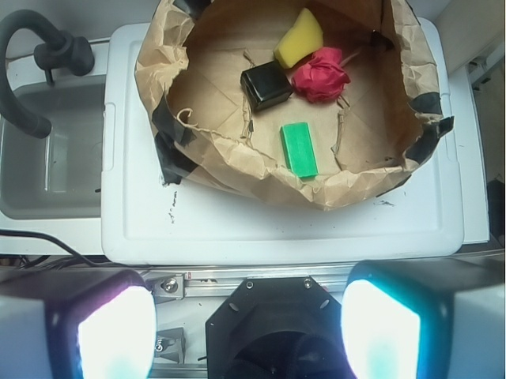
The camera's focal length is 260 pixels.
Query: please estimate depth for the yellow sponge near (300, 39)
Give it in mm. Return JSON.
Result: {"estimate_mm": 277}
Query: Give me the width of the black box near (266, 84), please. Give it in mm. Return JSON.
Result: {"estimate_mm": 47}
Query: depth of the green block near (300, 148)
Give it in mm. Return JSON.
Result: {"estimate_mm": 285}
